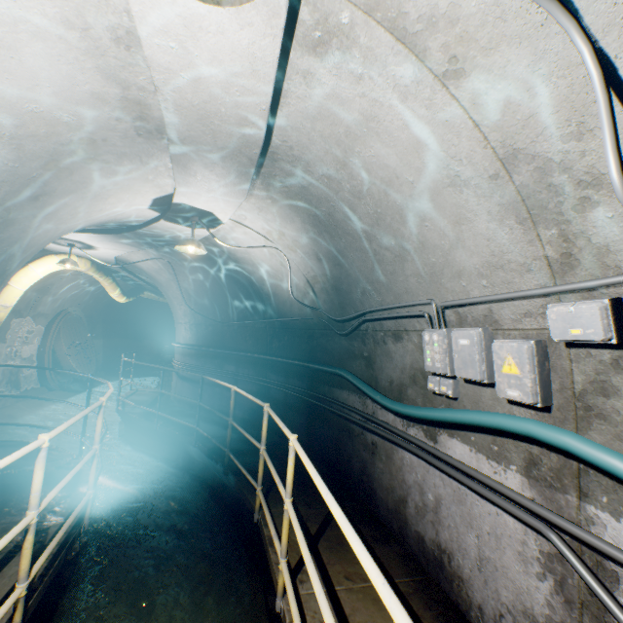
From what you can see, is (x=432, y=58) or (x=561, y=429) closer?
(x=432, y=58)

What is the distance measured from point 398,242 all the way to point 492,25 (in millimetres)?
1718

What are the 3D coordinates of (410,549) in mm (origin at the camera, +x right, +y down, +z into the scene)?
(1004, 2419, 3166)

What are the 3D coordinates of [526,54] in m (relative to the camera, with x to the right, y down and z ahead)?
(0.95, -1.14, 1.38)

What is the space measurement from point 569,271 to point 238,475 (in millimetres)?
4621

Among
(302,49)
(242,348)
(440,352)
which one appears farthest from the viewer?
(242,348)

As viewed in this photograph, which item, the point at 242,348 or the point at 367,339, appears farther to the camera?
the point at 242,348

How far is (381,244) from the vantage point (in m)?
3.23

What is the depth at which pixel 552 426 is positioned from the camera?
1.80 meters

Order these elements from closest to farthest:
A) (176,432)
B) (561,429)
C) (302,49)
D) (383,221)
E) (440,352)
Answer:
(561,429), (302,49), (440,352), (383,221), (176,432)

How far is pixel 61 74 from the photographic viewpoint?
6.81 feet

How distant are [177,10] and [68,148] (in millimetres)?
1773

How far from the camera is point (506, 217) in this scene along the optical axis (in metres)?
1.93

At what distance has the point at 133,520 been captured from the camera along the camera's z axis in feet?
16.1

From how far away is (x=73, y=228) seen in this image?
412 centimetres

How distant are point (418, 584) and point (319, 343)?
3.31 metres

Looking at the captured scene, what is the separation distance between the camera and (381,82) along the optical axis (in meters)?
1.91

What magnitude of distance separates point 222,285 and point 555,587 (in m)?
6.76

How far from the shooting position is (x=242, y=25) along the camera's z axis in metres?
1.72

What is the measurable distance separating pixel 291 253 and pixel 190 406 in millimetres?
5468

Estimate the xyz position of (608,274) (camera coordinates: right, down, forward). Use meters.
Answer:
(1.49, -0.18, 1.56)

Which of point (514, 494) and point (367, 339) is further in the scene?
point (367, 339)

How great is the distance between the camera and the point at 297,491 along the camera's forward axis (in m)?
4.25
